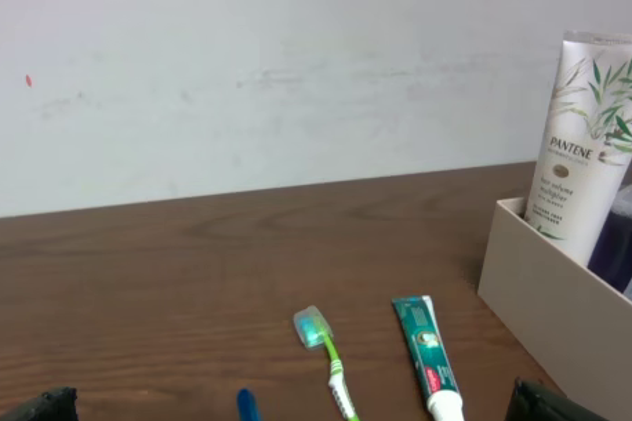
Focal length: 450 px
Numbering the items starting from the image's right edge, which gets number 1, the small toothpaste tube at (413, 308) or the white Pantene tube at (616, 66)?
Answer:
the white Pantene tube
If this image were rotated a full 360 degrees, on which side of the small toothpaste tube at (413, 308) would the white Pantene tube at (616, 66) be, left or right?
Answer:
right
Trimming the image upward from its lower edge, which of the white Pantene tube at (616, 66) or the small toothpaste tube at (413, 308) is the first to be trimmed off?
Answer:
the small toothpaste tube
